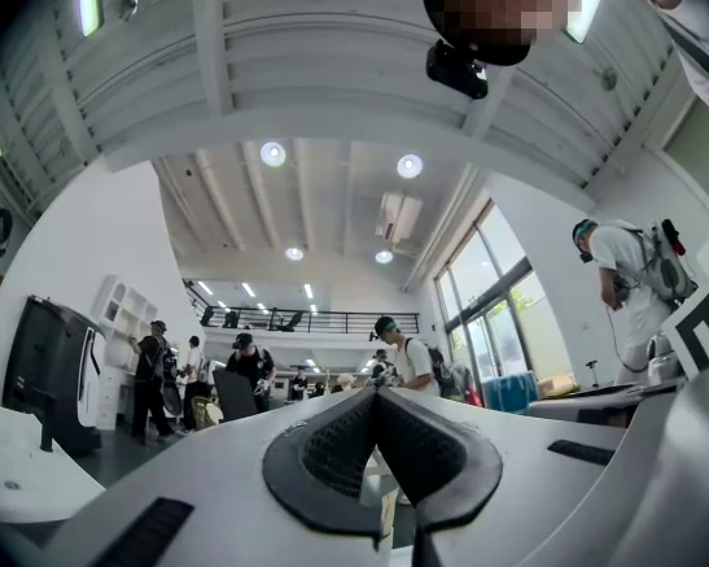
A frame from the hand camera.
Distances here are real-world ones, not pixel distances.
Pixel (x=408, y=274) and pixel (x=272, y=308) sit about 5.26 m from each other.
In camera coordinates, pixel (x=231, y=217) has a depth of 6.13 m.
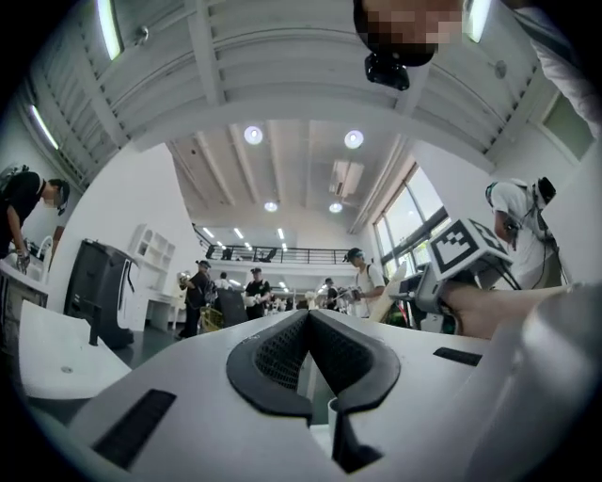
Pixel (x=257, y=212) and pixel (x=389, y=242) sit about 6.33 m from each other.
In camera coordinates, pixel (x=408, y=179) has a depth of 3.67 m.
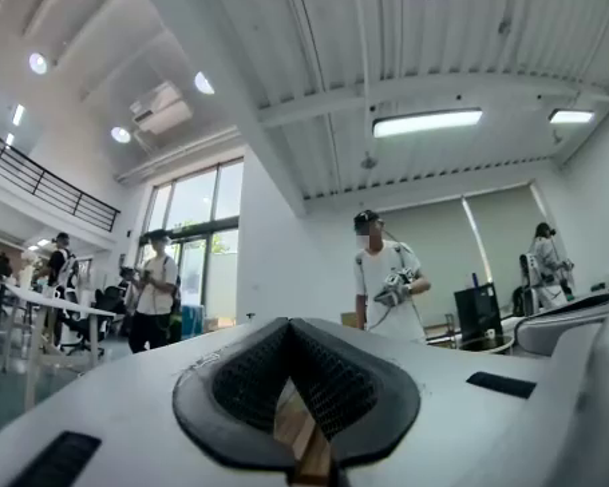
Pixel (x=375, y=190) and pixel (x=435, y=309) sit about 2.11 m from each other.
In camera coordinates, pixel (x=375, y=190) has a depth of 3.25 m.
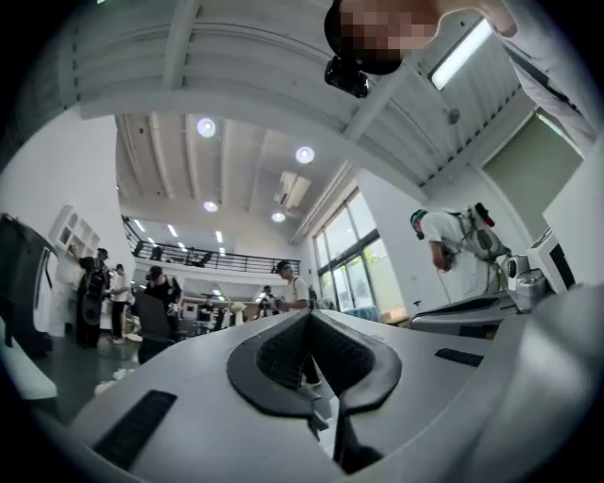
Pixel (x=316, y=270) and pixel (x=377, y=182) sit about 4.09 m from each other.
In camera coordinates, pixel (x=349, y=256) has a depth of 4.34 m.
